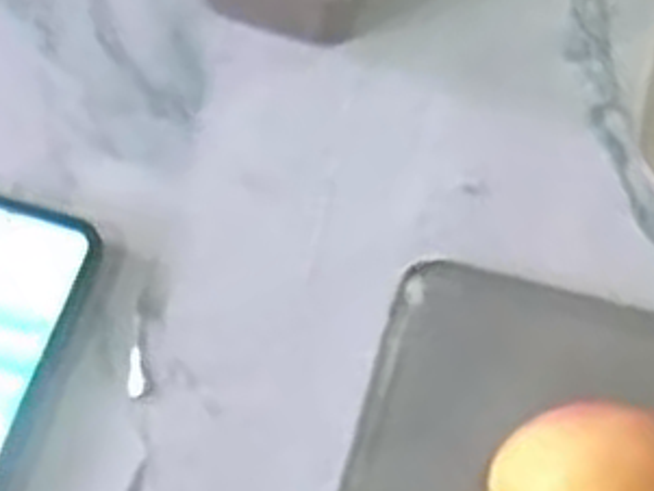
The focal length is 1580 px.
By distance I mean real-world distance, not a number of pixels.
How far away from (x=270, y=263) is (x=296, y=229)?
20 millimetres

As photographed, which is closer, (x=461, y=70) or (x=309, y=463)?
(x=309, y=463)

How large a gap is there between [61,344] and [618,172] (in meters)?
0.243

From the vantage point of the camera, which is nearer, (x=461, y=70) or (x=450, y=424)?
(x=450, y=424)

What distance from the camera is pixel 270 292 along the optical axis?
63.8 centimetres

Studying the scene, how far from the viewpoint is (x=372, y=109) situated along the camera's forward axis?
68.3 centimetres

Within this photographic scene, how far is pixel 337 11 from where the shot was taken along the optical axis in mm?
695

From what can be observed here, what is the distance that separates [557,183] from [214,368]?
0.165 m

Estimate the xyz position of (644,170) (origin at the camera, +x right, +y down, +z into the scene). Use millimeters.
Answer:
(134, -32, 669)

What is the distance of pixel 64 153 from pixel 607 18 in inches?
9.71

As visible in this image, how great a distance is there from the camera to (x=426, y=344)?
62.5 cm

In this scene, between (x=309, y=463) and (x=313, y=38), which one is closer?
(x=309, y=463)

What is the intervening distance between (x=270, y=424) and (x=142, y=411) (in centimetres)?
5.0

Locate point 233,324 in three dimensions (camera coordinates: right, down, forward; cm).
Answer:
(-3.7, 3.2, 63.0)

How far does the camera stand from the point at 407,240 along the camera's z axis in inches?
25.66

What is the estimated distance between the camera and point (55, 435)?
599 millimetres

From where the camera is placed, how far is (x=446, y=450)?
1.968 feet

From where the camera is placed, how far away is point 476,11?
70.6cm

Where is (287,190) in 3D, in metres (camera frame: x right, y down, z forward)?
(-0.017, -0.023, 0.664)

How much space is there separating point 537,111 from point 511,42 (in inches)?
1.50

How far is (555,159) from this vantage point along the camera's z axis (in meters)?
0.670
